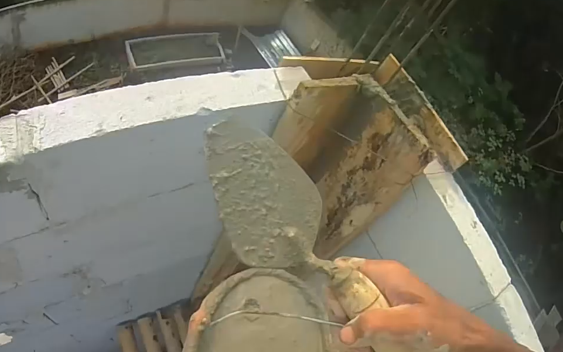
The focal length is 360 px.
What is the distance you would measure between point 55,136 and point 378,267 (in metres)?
0.384

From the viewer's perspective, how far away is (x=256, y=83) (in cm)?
54.0

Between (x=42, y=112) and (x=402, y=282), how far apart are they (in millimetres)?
444

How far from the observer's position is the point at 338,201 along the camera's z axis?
2.371 feet

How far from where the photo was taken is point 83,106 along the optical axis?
40.5 centimetres

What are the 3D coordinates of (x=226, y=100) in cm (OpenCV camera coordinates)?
(-7.8, -10.7, 50.0)

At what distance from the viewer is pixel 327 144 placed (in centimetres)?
67.2

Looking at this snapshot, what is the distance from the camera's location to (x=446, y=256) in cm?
55.1

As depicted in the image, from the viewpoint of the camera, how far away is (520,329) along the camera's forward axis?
461 mm

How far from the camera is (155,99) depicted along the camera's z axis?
1.482 ft

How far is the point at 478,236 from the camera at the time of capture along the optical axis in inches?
20.85

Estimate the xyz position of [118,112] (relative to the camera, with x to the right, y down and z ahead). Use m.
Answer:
(-0.206, -0.084, 0.421)

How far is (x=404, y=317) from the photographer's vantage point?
0.746ft

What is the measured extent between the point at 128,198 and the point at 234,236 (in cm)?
37.0

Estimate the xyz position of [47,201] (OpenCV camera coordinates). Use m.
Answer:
(-0.333, 0.028, 0.436)
